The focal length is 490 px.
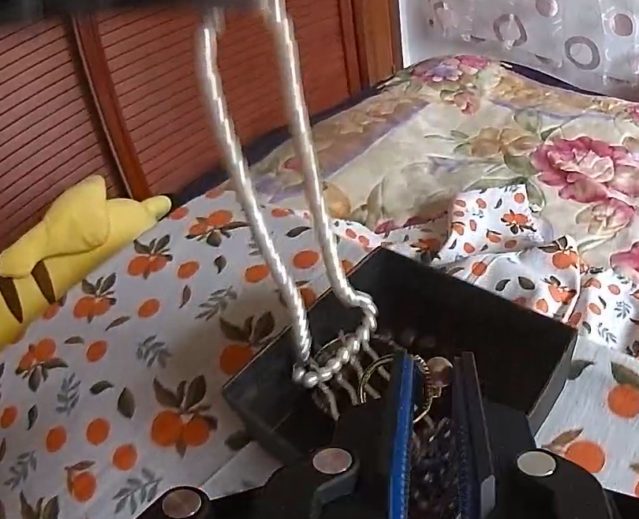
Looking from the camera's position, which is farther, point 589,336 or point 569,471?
point 589,336

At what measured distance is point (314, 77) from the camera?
1211mm

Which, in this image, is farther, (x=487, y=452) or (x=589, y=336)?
(x=589, y=336)

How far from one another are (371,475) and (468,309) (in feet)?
0.607

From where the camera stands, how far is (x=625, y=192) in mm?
793

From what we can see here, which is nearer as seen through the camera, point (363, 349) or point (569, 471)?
point (569, 471)

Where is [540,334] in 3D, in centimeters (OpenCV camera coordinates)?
(10.7, 3.8, 21.9)

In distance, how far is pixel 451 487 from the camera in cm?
20.9

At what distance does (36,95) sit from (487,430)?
942 mm

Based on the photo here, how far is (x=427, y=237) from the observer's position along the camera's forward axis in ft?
2.546

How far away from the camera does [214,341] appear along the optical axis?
33.7 cm

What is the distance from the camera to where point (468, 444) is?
0.083 meters

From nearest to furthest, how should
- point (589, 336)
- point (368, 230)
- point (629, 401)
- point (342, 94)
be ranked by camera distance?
point (629, 401), point (589, 336), point (368, 230), point (342, 94)

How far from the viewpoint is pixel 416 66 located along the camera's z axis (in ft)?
4.374

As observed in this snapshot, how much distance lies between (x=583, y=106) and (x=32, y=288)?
1.252 meters

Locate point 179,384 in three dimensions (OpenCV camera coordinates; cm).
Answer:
(-9.8, 8.3, 31.4)

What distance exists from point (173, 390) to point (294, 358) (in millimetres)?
106

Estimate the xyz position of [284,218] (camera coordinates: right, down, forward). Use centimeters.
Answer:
(-3.1, -3.5, 42.9)

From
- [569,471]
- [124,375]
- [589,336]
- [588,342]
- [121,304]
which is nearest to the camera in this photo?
[569,471]

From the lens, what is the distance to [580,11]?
60.00 inches

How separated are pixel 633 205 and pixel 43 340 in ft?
3.021

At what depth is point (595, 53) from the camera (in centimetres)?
158.6

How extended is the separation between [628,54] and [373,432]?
78.49 inches
